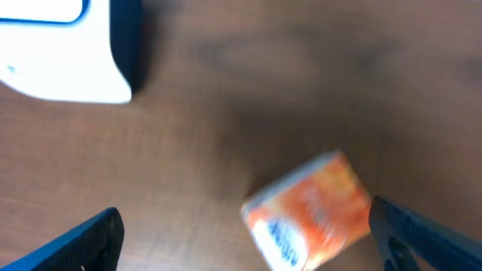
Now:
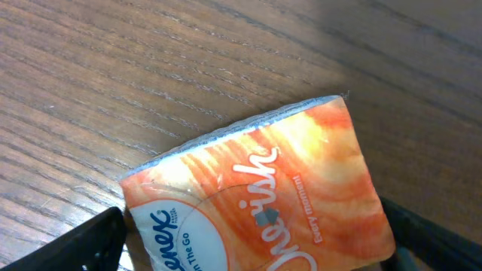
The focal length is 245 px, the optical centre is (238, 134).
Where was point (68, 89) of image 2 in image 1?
[178, 171]
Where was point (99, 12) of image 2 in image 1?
[185, 126]
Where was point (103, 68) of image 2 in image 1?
[194, 155]
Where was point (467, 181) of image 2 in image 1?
[400, 172]
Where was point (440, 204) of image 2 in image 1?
[391, 187]
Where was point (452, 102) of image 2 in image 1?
[381, 132]
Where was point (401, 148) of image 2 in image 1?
[362, 162]
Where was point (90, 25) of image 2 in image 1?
[182, 133]
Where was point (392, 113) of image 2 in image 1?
[352, 145]
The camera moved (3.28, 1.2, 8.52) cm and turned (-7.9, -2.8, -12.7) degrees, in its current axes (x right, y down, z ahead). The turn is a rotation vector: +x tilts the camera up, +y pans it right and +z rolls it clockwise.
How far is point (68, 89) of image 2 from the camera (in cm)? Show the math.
Same point in image 1: (178, 171)
Lens distortion: small
Corrected for the turn = (178, 171) rotated by (7.9, 2.8, 12.7) degrees = (188, 125)
Parallax in x = 188 - 68 = 120 px
Pixels from centre = 188 - 238 = -50 px
Depth = (focal length × move right - pixels from centre × move ahead) / parallax = (245 × 3.28 - (-50) × 8.52) / 120 = (803.6 - (-426)) / 120 = 1229.6 / 120 = 10.2 cm
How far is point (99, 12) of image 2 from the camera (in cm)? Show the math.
Same point in image 1: (185, 126)
Lens distortion: small
Corrected for the turn = (185, 126) rotated by (7.9, 2.8, 12.7) degrees = (203, 82)
Parallax in x = 203 - 99 = 104 px
Pixels from centre = 203 - 238 = -35 px
Depth = (focal length × move right - pixels from centre × move ahead) / parallax = (245 × 3.28 - (-35) × 8.52) / 104 = (803.6 - (-298.2)) / 104 = 1101.8 / 104 = 10.6 cm
